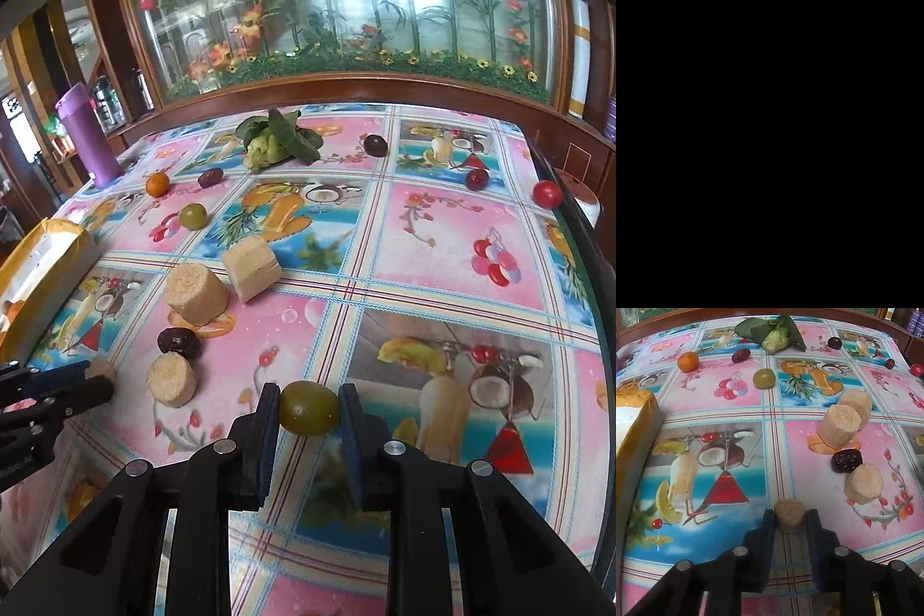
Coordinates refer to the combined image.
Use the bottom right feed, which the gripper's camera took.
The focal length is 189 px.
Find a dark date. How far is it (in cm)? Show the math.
Pixel: (846, 462)
Edges: (844, 449), (848, 473)
Apparent size = sqrt((848 - 844)^2 + (473 - 449)^2) = 24 px
Physical size: about 1.9 cm
Depth = focal length * physical size / apparent size = 189 * 1.9 / 24 = 15.0 cm
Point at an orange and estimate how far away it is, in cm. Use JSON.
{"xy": [688, 361], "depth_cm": 20.6}
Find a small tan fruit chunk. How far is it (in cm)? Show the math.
Pixel: (789, 512)
Edges: (789, 499), (789, 533)
Apparent size = 533 - 499 = 34 px
Physical size: about 2.3 cm
Depth = focal length * physical size / apparent size = 189 * 2.3 / 34 = 12.8 cm
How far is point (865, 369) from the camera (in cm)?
27.3
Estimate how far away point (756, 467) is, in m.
0.15
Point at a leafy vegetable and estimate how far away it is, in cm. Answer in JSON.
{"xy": [774, 334], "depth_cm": 24.0}
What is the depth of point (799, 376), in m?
0.23
